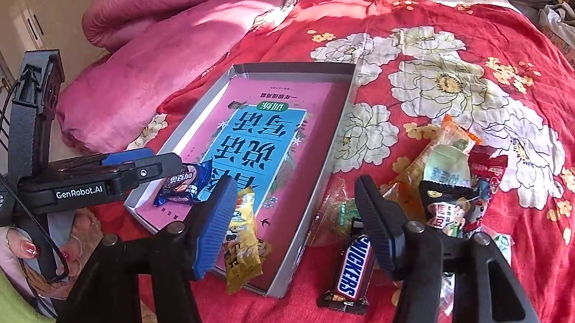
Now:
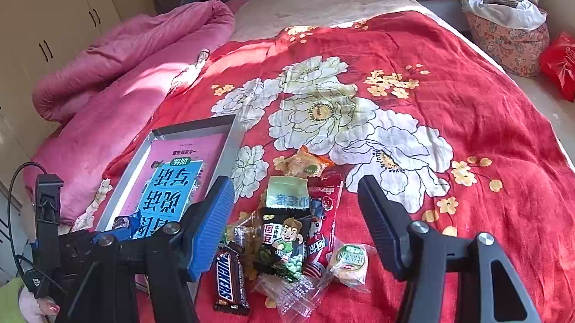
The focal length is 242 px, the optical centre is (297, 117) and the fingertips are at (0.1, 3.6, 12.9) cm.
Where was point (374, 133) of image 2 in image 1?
[510, 120]
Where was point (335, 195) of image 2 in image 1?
[501, 177]
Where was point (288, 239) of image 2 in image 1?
[456, 224]
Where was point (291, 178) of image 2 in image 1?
[452, 150]
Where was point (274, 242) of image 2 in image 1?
[446, 226]
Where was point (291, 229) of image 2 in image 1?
[462, 212]
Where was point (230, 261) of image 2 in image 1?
[369, 247]
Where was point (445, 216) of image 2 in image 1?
[563, 218]
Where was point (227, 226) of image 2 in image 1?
[351, 201]
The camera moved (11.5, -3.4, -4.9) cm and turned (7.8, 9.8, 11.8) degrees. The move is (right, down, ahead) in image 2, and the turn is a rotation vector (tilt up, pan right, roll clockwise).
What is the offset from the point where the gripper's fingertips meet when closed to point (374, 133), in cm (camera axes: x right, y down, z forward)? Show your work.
Same point in image 1: (510, 120)
Lens distortion: too large to triangulate
Depth by eye ≈ 29.0 cm
Right of the camera ≈ 9.6 cm
Down from the camera ≈ 2.1 cm
From the fingertips = (right, down, depth) - fingertips = (9.6, 2.1, 29.0) - (0.1, 3.6, 12.9) = (9.5, -1.5, 16.1) cm
Is that point where the fingertips would close? no
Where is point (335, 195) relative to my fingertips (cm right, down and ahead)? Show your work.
Same point in image 1: (501, 177)
Lens distortion: too large to triangulate
Depth by eye ≈ 20.9 cm
Right of the camera ≈ 3.5 cm
Down from the camera ≈ 7.1 cm
From the fingertips = (right, down, depth) - fingertips = (3.5, 7.1, 20.9) - (0.1, 3.6, 12.9) = (3.4, 3.5, 8.0) cm
Is that point where the fingertips would close? no
